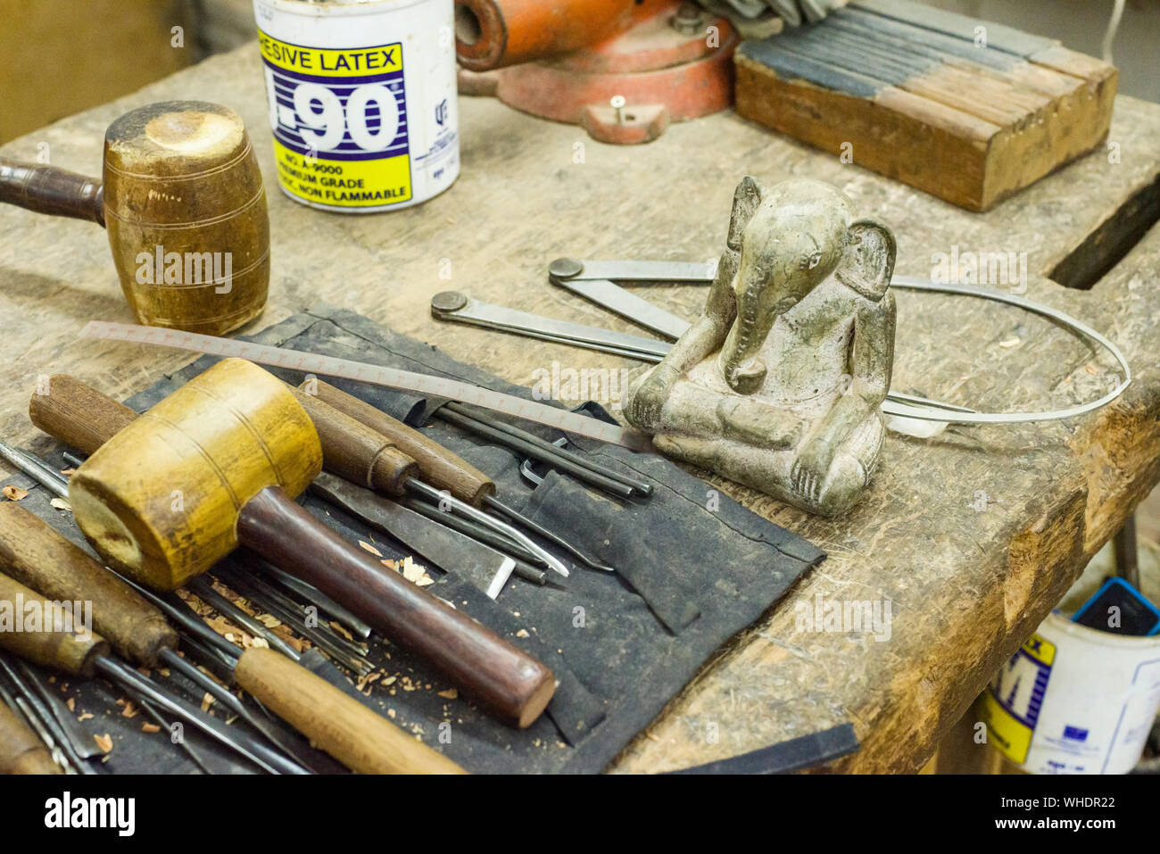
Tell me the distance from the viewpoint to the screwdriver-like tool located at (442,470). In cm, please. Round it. About 86 centimeters.
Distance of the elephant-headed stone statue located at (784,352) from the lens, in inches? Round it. Roughly 34 inches from the viewpoint.
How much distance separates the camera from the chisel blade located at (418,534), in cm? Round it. 84 centimeters from the camera.
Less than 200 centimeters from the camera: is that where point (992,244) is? Yep.
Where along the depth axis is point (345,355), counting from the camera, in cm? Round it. Roughly 96 centimeters.
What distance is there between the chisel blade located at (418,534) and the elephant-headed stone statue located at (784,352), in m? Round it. It comes to 0.20 meters.
